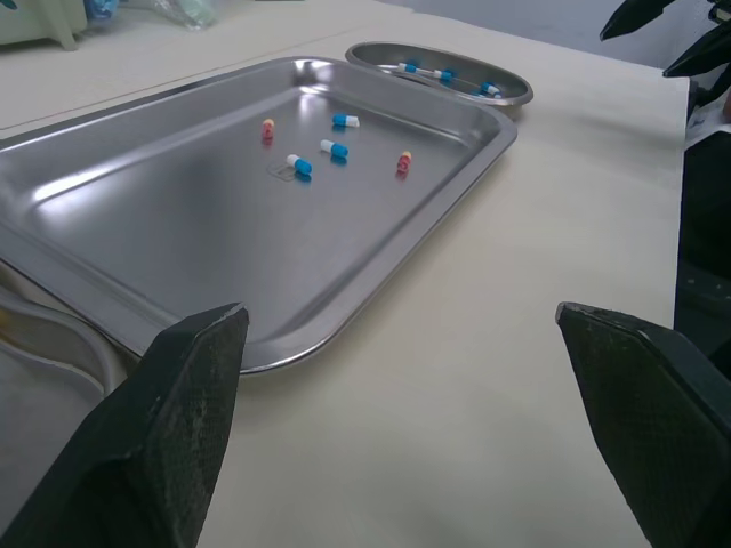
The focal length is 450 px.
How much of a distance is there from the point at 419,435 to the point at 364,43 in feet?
1.324

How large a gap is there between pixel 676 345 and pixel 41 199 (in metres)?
0.274

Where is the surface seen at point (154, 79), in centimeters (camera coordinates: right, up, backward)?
(-18.1, 16.7, -37.5)

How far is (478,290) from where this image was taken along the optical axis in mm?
216

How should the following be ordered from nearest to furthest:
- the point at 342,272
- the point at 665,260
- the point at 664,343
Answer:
the point at 664,343, the point at 342,272, the point at 665,260

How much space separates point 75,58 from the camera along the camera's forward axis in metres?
0.388

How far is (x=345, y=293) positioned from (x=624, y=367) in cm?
10.7

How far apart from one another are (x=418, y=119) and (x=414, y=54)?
145 millimetres

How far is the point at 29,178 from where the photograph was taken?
22.8 cm

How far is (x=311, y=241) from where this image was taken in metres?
0.229

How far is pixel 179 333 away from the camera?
0.250 feet

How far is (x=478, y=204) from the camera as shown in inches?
10.93

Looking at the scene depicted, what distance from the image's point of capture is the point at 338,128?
33.8 cm

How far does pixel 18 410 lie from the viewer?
142mm

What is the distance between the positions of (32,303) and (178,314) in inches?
1.91

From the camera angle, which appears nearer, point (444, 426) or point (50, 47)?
point (444, 426)

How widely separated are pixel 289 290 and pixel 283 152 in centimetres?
13.6

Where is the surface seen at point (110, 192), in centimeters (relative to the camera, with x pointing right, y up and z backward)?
(-14.0, 4.6, -24.1)

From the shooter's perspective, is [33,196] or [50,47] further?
[50,47]

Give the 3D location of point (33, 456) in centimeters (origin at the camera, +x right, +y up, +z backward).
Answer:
(-10.0, -5.4, -13.2)

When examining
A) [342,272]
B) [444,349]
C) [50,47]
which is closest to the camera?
[444,349]

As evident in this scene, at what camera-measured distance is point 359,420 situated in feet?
0.513

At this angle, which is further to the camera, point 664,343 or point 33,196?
point 33,196
